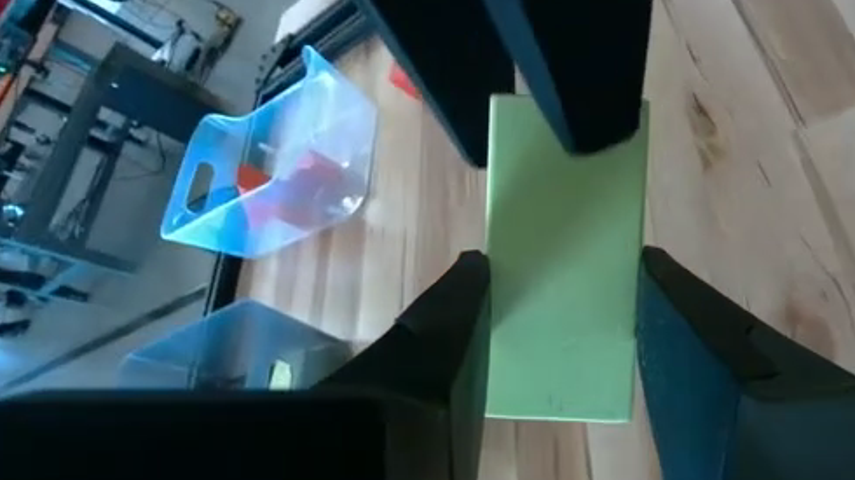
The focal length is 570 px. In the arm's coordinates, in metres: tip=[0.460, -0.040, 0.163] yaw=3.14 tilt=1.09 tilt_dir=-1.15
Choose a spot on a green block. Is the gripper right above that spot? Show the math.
Green block: pixel (566, 201)
Going straight down, the gripper lands at: (562, 281)
Gap right in the picture ≈ 0.009 m
Gap up in the picture ≈ 0.009 m
Picture right, in the arm's axes = (cos(yaw), sin(yaw)) = (cos(3.14), sin(3.14)) = (-1.000, 0.002)
Picture up, in the arm's axes = (-sin(yaw), cos(yaw)) = (-0.002, -1.000)
Move = gap right × picture right + gap up × picture up = 0.009 × (-1.000, 0.002) + 0.009 × (-0.002, -1.000) = (-0.009, -0.009) m
Goal = tip + move = (0.460, -0.040) + (-0.009, -0.009) = (0.451, -0.049) m
Distance to move = √((-0.009)² + (-0.009)²) = 0.013 m
Lined up (within 0.02 m)? 0.013 < 0.02, so yes
